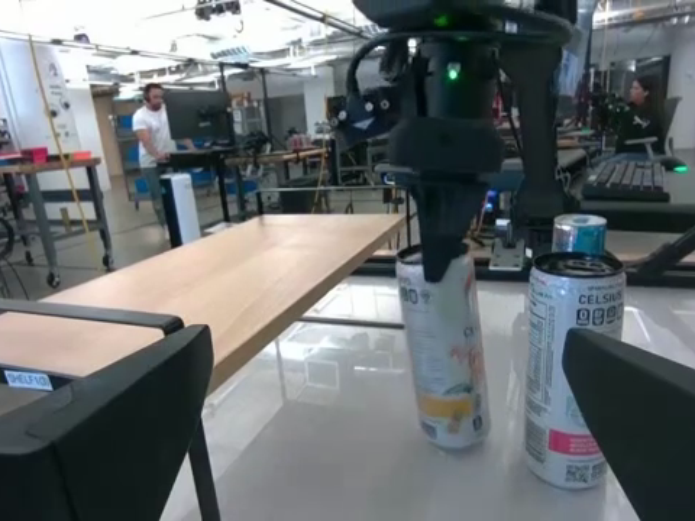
Please tell me the depth of the spot at (102,49) as seen from the camera. Tell me briefly.
Estimated at 4.13 m.

Is the spot at (310,75) less than 1.8 m from the camera? Answer yes or no.
no

Is the spot at (249,371) more remote from the camera than the spot at (126,35)? Answer yes or no.
no

Along the viewing direction, how far away is the spot at (452,304)? Tell me briefly.
0.33 m from the camera.

At what distance from the camera does the spot at (241,89) appear? Tell me briefly.
It's 4.43 m away.

What's the distance to the spot at (86,62) from the camera position? Tell me briefly.
Roughly 4.19 m from the viewpoint.

